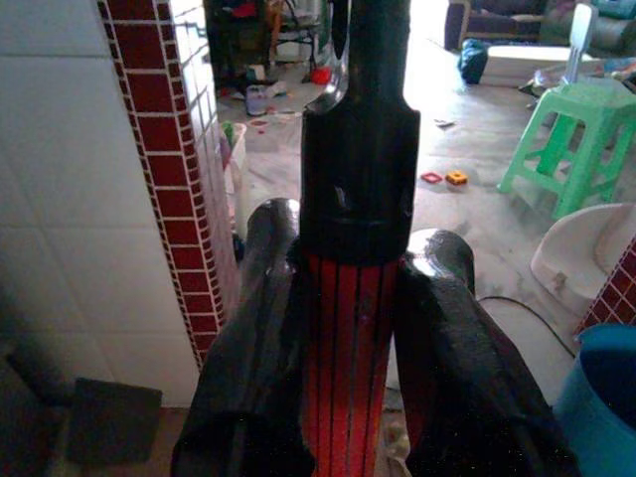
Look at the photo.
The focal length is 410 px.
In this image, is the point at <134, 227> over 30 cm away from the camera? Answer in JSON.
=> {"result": true}
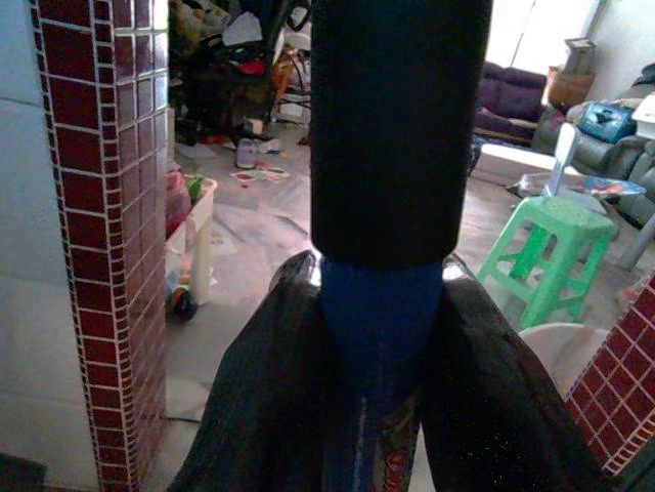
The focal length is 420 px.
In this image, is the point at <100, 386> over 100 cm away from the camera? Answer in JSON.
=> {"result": false}
